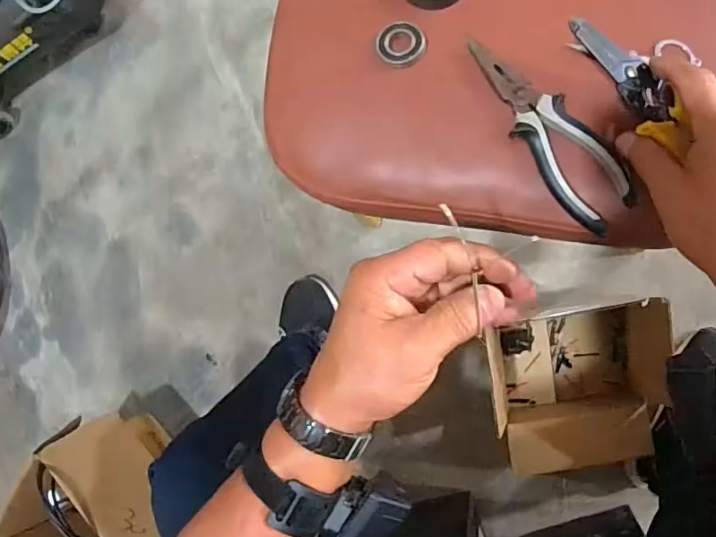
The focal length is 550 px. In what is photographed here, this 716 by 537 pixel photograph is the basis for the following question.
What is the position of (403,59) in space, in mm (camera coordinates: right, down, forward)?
(29, -147, 368)

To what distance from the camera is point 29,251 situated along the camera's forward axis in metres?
1.038

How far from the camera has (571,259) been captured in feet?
2.532

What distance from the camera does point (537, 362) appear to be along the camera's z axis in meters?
0.766

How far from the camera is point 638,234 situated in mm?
319

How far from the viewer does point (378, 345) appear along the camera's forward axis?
11.21 inches

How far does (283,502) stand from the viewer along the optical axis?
30.3 centimetres

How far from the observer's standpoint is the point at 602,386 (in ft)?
2.423

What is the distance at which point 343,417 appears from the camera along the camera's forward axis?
0.292 m

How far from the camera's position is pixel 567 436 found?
0.644 m
